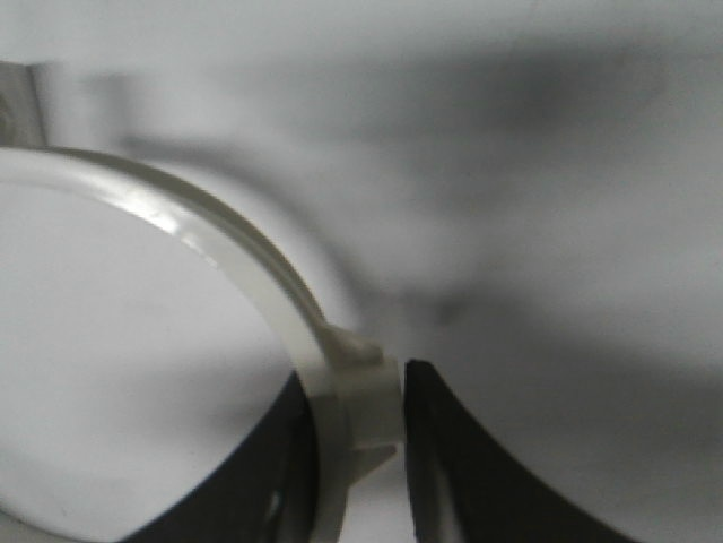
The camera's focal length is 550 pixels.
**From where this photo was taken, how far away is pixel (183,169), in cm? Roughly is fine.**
13 cm

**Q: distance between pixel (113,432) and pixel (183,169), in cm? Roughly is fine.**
7 cm

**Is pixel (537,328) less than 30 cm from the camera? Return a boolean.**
true

